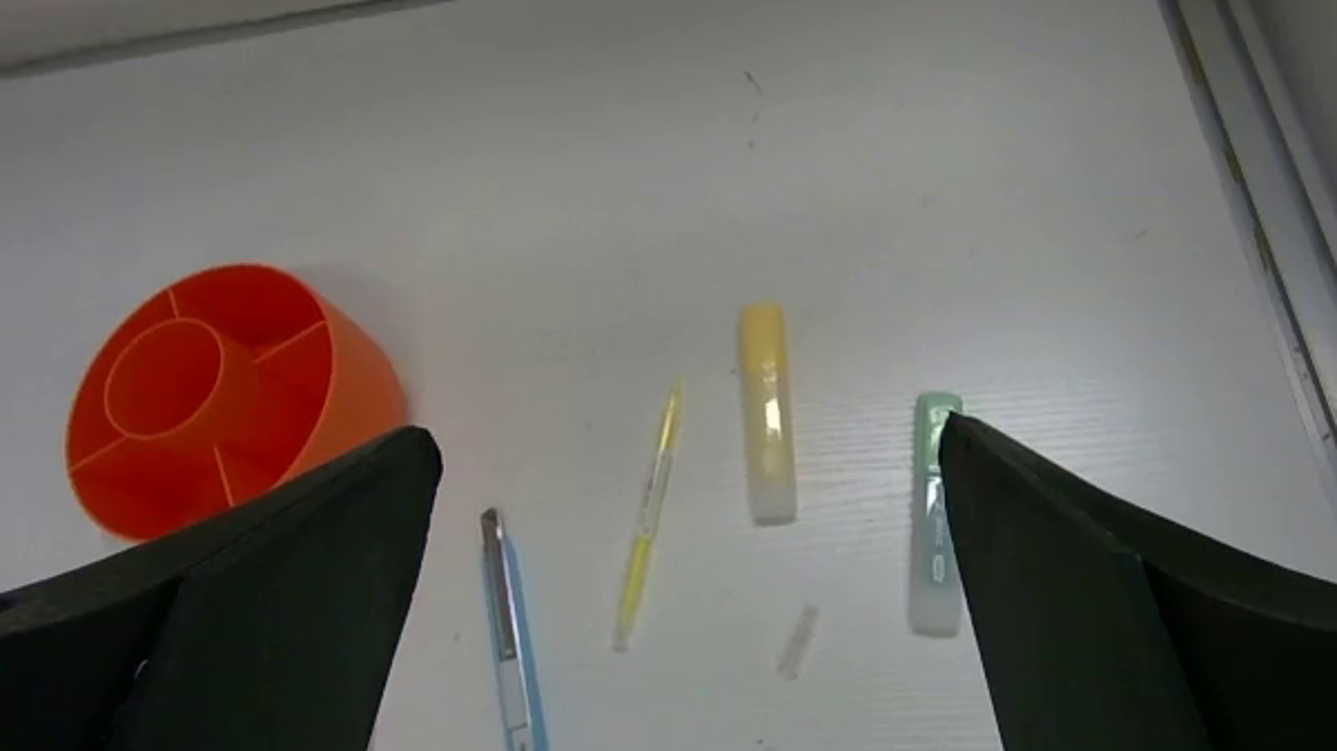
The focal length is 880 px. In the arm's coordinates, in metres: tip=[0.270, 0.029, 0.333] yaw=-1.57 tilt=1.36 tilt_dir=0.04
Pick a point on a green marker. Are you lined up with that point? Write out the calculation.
Green marker: pixel (932, 556)
Going straight down, the gripper lands at: (823, 663)
Error right in the picture ≈ 0.056 m
Error up in the picture ≈ 0.046 m
Picture right, in the arm's axes = (cos(yaw), sin(yaw)) = (cos(-1.57), sin(-1.57)) = (0.001, -1.000)
Picture up, in the arm's axes = (-sin(yaw), cos(yaw)) = (1.000, 0.001)
Move = error right × picture right + error up × picture up = 0.056 × (0.001, -1.000) + 0.046 × (1.000, 0.001) = (0.046, -0.056) m
Target = tip + move = (0.270, 0.029) + (0.046, -0.056) = (0.316, -0.027) m
Distance to move = √(0.046² + (-0.056)²) = 0.072 m
Lined up (within 0.02 m)? 0.072 ≥ 0.02, so no
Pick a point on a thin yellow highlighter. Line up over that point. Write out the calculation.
Thin yellow highlighter: pixel (647, 527)
Going straight down, the gripper lands at: (823, 663)
Error right in the picture ≈ -0.089 m
Error up in the picture ≈ 0.070 m
Picture right, in the arm's axes = (cos(yaw), sin(yaw)) = (cos(-1.57), sin(-1.57)) = (0.001, -1.000)
Picture up, in the arm's axes = (-sin(yaw), cos(yaw)) = (1.000, 0.001)
Move = error right × picture right + error up × picture up = -0.089 × (0.001, -1.000) + 0.070 × (1.000, 0.001) = (0.070, 0.089) m
Target = tip + move = (0.270, 0.029) + (0.070, 0.089) = (0.340, 0.118) m
Distance to move = √(0.070² + 0.089²) = 0.113 m
Lined up before moving (within 0.02 m)? 0.113 ≥ 0.02, so no
